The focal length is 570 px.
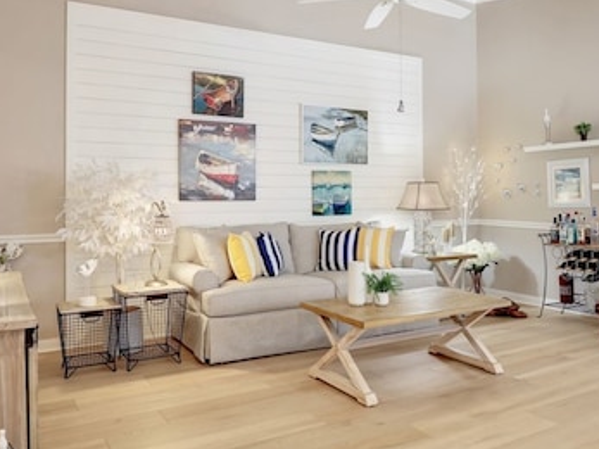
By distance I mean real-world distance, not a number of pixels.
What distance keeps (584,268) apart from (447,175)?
1.79 metres

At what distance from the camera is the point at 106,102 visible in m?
4.59

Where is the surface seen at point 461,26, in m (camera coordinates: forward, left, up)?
(6.47, -1.90, 2.32)

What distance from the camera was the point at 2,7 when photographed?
4.24 m

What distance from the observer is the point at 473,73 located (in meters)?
6.57

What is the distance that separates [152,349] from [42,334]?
2.72 feet

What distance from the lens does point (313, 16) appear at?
550cm

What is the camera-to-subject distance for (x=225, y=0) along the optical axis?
16.5ft

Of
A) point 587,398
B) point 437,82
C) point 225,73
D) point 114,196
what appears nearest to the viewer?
point 587,398

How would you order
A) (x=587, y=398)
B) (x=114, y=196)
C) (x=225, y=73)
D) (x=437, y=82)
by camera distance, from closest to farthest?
(x=587, y=398)
(x=114, y=196)
(x=225, y=73)
(x=437, y=82)

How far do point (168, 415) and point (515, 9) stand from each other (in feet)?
17.9

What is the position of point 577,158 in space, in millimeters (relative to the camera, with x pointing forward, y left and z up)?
(5673, -2850, 684)

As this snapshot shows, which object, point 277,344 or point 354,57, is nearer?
point 277,344

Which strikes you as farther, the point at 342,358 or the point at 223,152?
the point at 223,152

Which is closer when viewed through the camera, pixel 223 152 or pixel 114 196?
pixel 114 196

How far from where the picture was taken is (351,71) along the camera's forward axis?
571 centimetres

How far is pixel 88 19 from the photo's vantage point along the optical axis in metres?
4.50

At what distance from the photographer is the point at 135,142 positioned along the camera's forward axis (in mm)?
4707

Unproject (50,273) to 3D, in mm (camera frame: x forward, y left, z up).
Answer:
(4498, 1877, -362)

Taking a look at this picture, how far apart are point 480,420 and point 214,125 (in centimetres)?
321

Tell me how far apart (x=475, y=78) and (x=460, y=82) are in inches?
9.6

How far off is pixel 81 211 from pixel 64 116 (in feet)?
2.69

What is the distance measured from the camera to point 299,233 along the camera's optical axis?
16.9 ft
